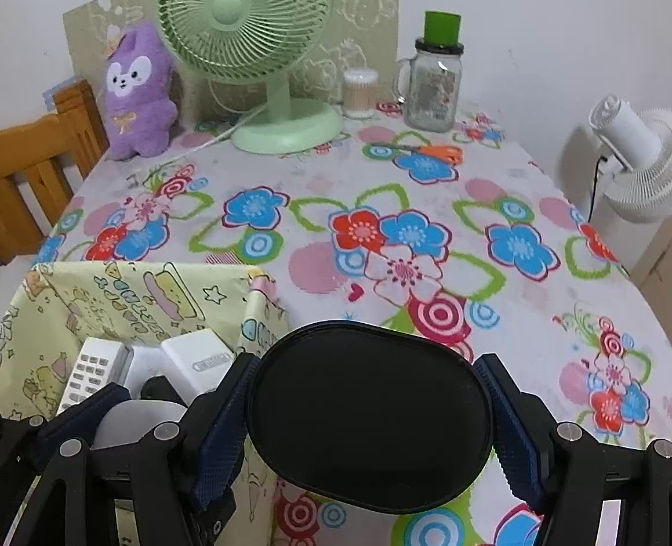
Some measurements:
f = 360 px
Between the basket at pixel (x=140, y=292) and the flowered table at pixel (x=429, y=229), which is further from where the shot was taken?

flowered table

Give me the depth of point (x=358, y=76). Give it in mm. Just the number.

490

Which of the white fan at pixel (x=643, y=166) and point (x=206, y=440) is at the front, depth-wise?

point (x=206, y=440)

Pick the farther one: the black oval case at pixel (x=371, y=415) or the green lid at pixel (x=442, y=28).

green lid

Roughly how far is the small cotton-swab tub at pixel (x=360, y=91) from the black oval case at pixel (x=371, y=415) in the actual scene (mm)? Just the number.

521

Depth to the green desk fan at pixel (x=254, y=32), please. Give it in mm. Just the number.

308

